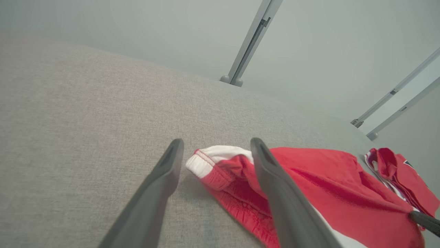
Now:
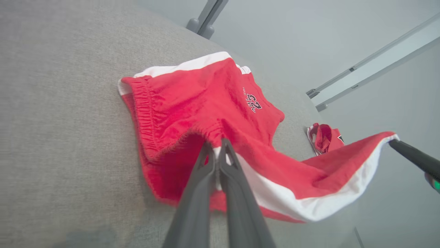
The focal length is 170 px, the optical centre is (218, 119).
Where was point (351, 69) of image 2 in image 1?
[392, 92]
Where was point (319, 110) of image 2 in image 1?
[371, 139]
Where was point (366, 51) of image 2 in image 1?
[402, 71]
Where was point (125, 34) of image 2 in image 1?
[180, 89]
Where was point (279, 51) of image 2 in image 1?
[308, 88]
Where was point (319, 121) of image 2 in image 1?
[375, 147]
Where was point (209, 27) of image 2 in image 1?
[238, 79]
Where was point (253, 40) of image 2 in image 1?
[280, 83]
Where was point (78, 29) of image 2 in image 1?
[146, 89]
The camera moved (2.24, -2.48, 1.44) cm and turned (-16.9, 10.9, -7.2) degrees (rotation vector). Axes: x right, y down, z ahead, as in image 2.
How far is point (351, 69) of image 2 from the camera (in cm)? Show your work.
Same point in image 1: (392, 92)
Lens distortion: too large to triangulate
Depth ≈ 105.7 cm
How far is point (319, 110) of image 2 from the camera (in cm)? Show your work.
Same point in image 1: (371, 139)
Lens distortion: too large to triangulate
Depth ≈ 122.8 cm
